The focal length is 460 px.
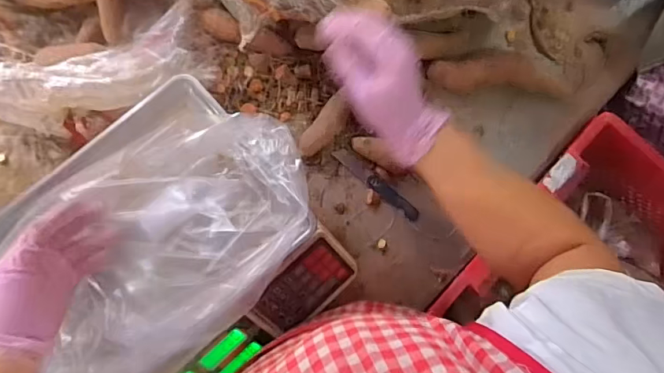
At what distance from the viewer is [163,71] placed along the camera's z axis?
0.58 metres

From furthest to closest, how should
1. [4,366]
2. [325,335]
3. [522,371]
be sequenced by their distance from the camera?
[4,366] > [325,335] > [522,371]

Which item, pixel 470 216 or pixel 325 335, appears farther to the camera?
pixel 470 216

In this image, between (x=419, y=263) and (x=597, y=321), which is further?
(x=419, y=263)

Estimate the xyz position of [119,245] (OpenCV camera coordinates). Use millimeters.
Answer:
(-238, 67, 547)

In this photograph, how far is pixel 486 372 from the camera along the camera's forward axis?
25.4 centimetres

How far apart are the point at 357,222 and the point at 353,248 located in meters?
0.04

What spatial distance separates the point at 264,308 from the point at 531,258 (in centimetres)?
32.1

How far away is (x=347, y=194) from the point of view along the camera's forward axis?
26.09 inches

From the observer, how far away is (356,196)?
65.9cm

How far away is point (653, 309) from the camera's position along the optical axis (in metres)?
0.27

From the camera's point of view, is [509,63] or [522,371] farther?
[509,63]

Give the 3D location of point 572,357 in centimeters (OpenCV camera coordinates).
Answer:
(13.0, 9.2, 23.7)

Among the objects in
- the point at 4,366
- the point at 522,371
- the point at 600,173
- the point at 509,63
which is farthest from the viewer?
the point at 600,173

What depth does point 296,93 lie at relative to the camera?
2.150 feet

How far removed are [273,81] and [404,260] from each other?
0.31 metres

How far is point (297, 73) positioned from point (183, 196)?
24.3cm

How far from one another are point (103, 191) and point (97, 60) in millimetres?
158

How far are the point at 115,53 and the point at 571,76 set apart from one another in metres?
0.64

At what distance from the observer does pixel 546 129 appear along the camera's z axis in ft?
2.22

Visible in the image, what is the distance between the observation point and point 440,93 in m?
0.66

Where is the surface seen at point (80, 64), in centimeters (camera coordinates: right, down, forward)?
(-28.9, -14.1, 56.5)

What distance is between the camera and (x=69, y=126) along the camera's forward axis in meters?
0.62
